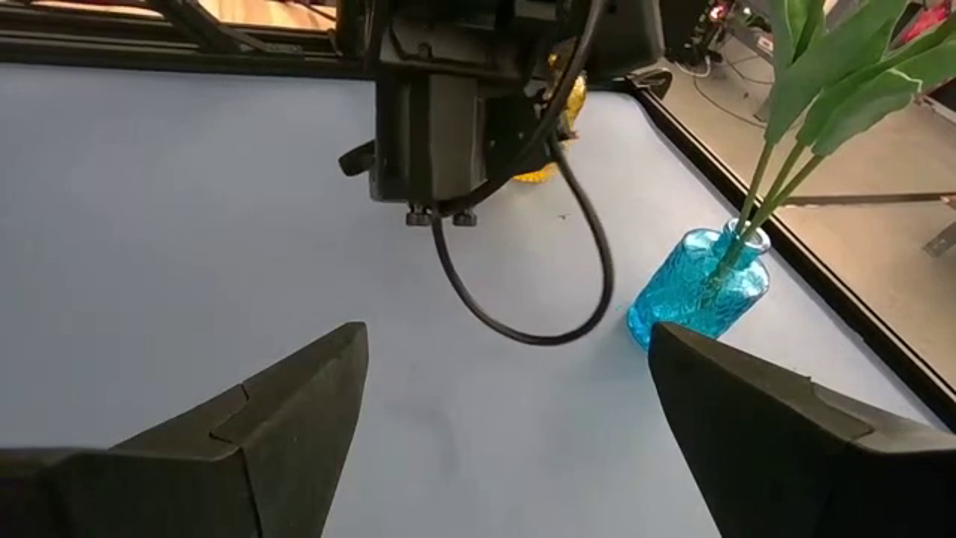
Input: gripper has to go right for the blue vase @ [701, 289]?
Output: yep
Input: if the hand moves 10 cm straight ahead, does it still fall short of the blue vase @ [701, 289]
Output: yep
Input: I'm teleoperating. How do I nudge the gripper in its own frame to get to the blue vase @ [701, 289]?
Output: 13.6 cm to the right; 7.0 cm down; 19.6 cm forward
